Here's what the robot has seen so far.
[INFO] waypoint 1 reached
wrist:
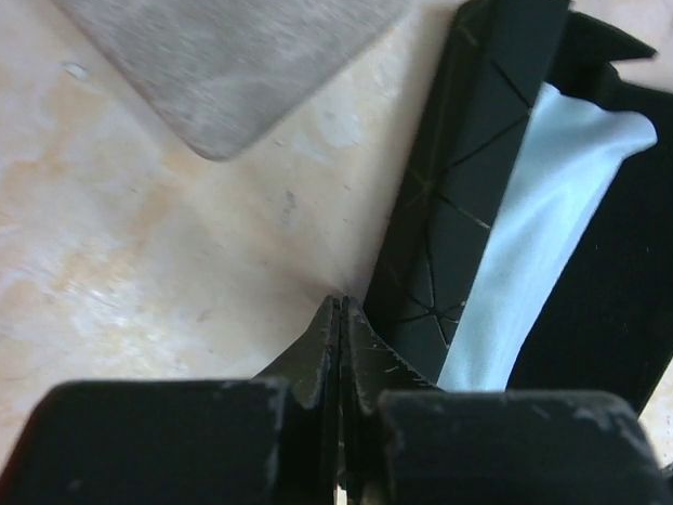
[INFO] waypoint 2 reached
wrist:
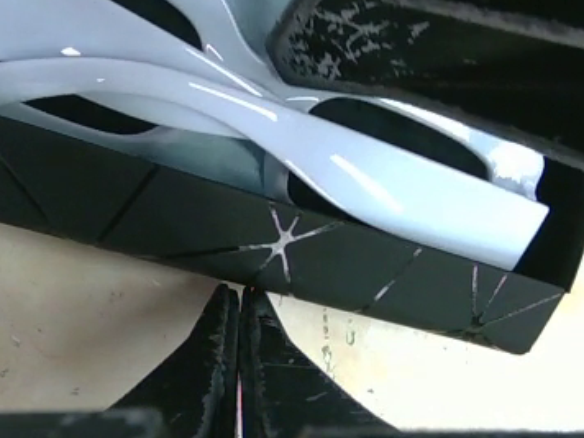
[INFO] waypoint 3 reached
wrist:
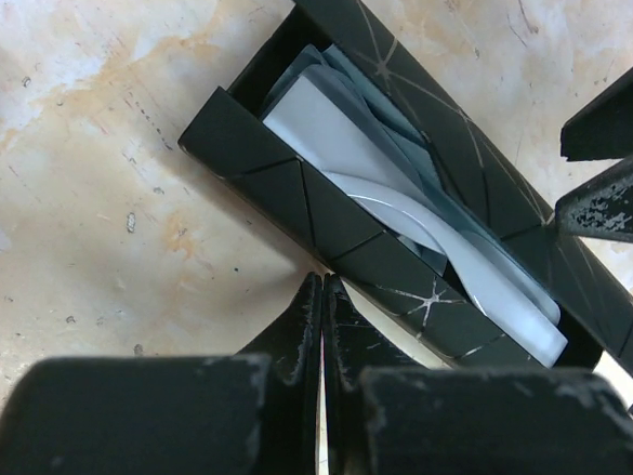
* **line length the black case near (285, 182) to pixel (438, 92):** 55mm
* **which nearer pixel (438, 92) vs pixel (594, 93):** Pixel (438, 92)
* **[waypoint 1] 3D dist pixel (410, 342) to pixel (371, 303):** 20mm
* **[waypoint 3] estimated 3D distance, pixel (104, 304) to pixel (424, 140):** 111mm
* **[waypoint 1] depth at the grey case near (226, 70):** 91mm
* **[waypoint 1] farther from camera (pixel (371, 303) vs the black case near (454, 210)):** Pixel (371, 303)
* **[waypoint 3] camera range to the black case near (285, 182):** 118mm
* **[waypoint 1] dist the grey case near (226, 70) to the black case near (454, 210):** 73mm
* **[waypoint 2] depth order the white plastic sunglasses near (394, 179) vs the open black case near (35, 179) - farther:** The white plastic sunglasses
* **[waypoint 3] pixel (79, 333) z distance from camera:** 132mm
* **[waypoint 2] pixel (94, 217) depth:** 111mm
